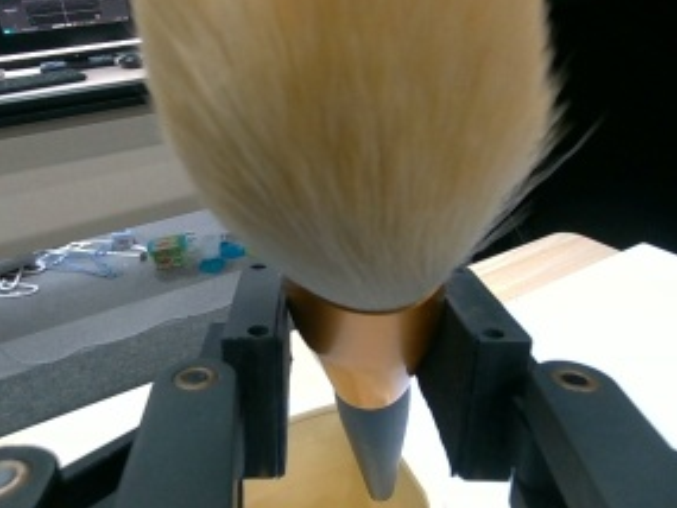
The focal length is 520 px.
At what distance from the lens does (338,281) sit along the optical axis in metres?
0.073

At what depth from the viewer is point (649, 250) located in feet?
1.904

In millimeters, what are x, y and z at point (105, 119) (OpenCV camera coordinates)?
(-651, -375, 1407)

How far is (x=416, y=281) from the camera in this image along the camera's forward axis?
0.075m

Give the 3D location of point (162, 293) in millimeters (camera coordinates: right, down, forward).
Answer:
(-654, 145, 1878)

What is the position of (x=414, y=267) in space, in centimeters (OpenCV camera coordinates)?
(1.0, 0.2, 7.2)

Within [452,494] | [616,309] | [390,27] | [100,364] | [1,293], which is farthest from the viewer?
[1,293]

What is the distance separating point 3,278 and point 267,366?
7.771ft

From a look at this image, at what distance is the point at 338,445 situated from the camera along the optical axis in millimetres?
256

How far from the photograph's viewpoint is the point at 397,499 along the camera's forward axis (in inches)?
9.24

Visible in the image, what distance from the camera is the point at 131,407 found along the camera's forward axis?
422mm

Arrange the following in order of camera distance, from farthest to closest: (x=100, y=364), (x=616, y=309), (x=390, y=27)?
(x=100, y=364) > (x=616, y=309) > (x=390, y=27)

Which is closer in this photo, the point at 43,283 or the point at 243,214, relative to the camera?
the point at 243,214

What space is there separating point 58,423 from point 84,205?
3.991 ft

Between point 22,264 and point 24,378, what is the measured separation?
820 mm

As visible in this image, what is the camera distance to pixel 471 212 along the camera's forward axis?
6.7 cm

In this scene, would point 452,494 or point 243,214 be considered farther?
point 452,494

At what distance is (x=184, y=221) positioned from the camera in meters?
2.352

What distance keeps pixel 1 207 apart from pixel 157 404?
1576mm

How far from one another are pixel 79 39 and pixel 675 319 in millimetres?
1891

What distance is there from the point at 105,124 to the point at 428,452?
137.1 centimetres

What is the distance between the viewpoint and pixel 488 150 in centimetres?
6.2

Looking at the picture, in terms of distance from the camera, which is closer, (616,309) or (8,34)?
(616,309)
